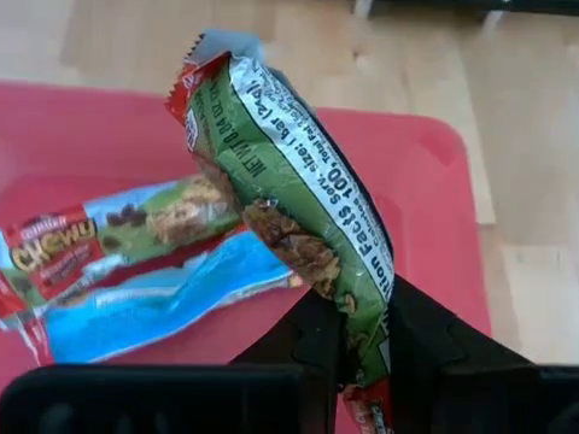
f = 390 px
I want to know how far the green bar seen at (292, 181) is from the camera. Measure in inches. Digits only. 2.9
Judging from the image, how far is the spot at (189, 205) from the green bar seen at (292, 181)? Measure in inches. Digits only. 5.7
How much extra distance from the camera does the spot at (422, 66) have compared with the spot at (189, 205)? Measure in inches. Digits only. 3.7
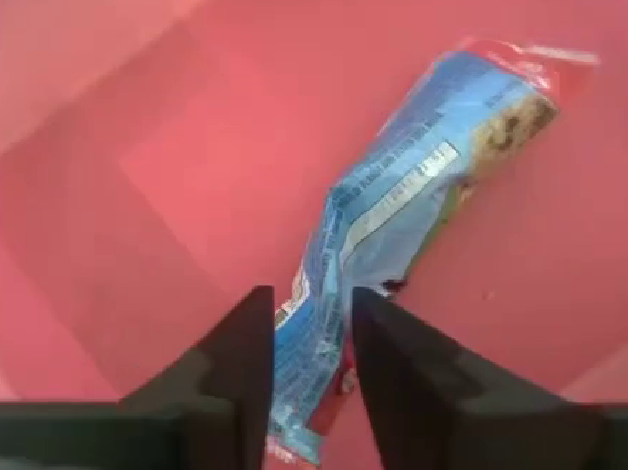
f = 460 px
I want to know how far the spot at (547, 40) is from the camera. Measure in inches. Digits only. 6.0
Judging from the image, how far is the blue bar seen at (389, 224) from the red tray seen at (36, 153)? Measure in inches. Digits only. 5.0
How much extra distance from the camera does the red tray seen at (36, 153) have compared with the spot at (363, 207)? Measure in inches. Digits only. 1.6
